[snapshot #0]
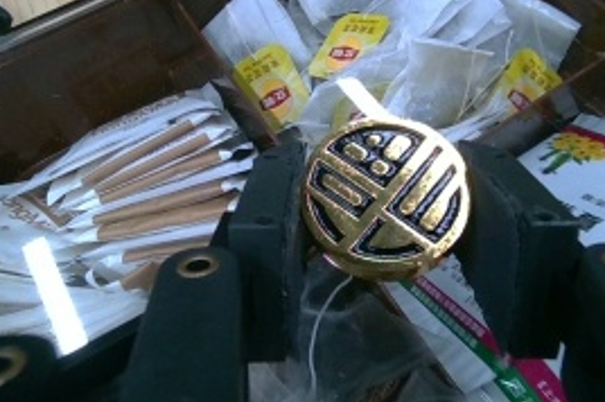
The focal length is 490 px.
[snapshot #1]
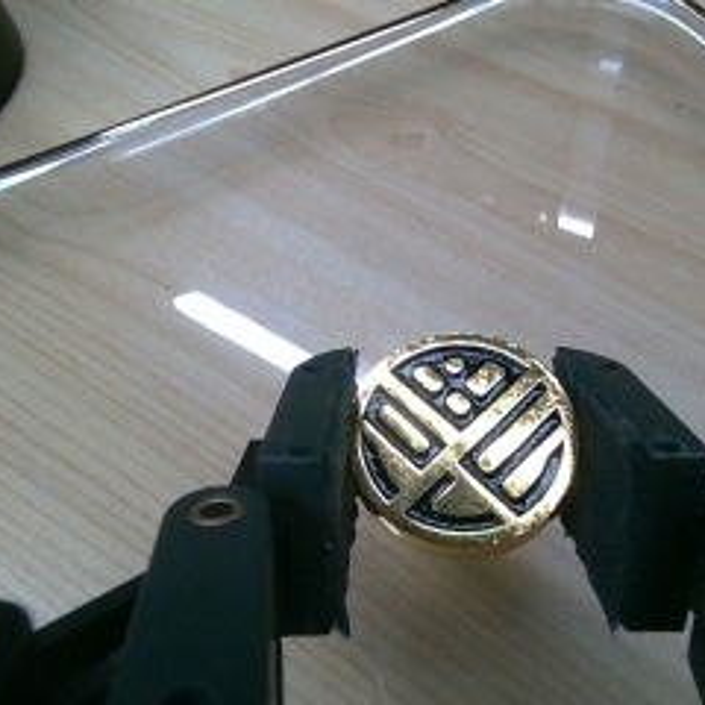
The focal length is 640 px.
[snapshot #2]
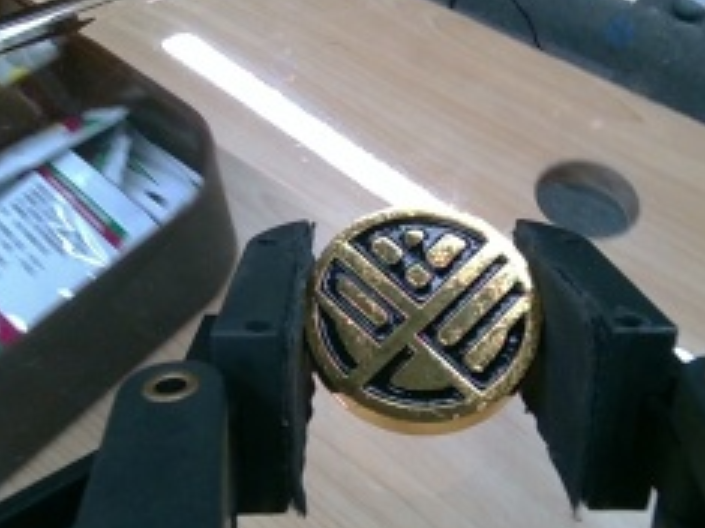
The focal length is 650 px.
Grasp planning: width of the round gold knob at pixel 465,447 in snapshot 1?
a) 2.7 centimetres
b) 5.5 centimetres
a) 2.7 centimetres
